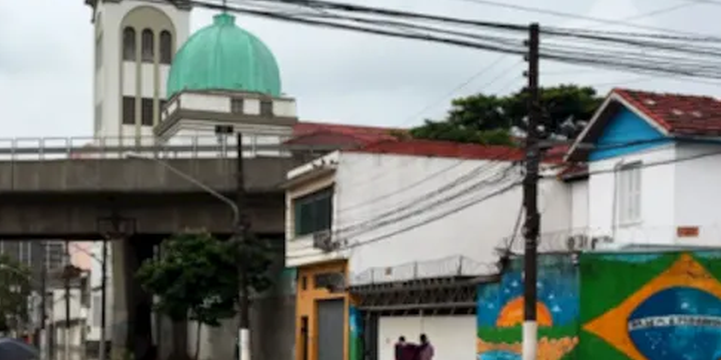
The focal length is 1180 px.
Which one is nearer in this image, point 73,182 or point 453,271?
point 453,271

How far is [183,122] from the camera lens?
66.6 meters

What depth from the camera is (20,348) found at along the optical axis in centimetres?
1494

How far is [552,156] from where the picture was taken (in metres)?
34.8

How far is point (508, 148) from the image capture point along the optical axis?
131 ft

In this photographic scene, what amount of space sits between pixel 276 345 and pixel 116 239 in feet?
28.9

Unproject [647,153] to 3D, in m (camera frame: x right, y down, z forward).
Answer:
(5.96, -0.55, 25.23)

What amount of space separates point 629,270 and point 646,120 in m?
3.39

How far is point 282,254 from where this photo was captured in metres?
46.3

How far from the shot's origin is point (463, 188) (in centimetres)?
3616

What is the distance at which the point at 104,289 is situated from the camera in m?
60.5

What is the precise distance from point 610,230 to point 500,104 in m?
32.4

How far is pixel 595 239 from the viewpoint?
1019 inches

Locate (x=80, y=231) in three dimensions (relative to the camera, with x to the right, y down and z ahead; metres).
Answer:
(-10.98, 2.03, 45.72)

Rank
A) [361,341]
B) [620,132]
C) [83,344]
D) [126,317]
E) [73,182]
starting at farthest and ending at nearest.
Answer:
1. [83,344]
2. [126,317]
3. [73,182]
4. [361,341]
5. [620,132]

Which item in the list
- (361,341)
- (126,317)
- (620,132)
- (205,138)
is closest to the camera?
(620,132)

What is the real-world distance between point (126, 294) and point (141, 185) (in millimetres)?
9542

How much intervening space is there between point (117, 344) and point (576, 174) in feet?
86.3

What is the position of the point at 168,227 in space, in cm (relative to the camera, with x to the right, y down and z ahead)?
(-769, 190, 4687)

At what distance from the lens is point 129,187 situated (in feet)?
144

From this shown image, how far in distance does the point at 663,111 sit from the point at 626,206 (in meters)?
2.19

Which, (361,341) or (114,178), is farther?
(114,178)

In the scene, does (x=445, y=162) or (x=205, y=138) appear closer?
(x=445, y=162)
